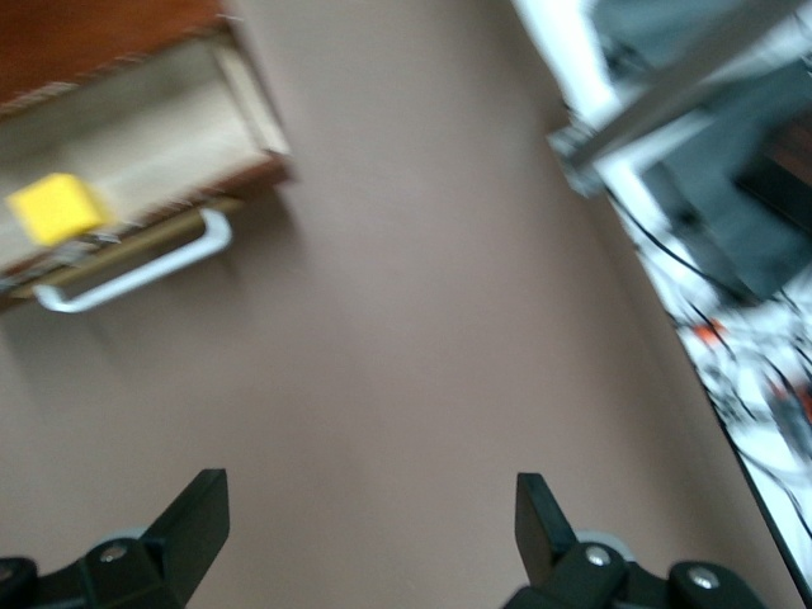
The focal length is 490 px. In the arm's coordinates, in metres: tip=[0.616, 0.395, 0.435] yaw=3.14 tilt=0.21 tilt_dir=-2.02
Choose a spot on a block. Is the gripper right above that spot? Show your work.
Block: at (53, 207)
Going straight down, the gripper lands at: (364, 382)
Error right in the picture ≈ -0.254 m
Error up in the picture ≈ 0.163 m
Picture right, in the arm's axes = (cos(yaw), sin(yaw)) = (cos(3.14), sin(3.14)) = (-1.000, 0.002)
Picture up, in the arm's axes = (-sin(yaw), cos(yaw)) = (-0.002, -1.000)
Move = error right · picture right + error up · picture up = -0.254 · (-1.000, 0.002) + 0.163 · (-0.002, -1.000) = (0.254, -0.164) m
Goal = tip + move = (0.616, 0.395) + (0.254, -0.164) = (0.870, 0.231) m
Length of the move = √(0.254² + (-0.164)²) = 0.302 m
Lined up (within 0.02 m)? 0.302 ≥ 0.02, so no
